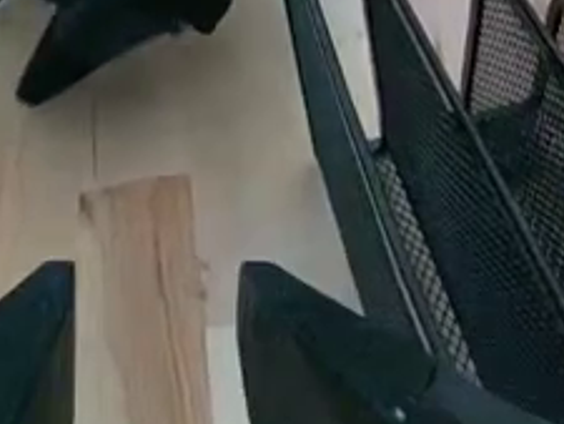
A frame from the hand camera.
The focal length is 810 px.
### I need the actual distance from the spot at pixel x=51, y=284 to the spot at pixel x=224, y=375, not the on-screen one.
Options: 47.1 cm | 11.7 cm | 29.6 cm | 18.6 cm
18.6 cm

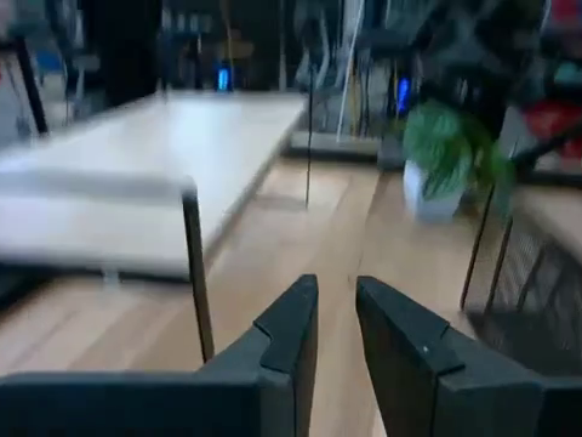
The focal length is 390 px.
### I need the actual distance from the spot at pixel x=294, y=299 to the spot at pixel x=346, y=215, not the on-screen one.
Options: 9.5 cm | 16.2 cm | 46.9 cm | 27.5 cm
46.9 cm

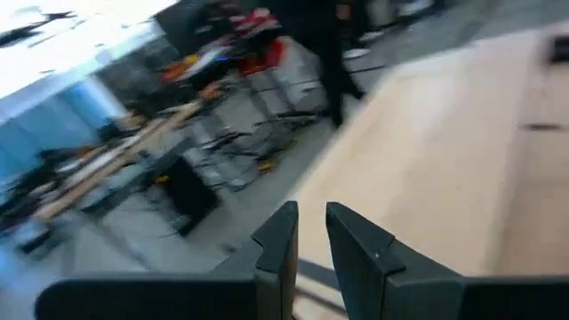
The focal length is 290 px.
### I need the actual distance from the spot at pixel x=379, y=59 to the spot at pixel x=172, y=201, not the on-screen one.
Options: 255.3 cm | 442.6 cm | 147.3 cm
255.3 cm

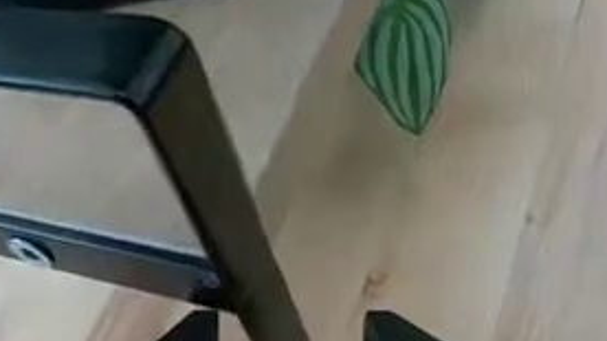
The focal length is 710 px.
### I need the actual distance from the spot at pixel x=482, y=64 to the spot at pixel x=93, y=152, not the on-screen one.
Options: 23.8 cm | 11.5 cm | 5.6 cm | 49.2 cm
23.8 cm

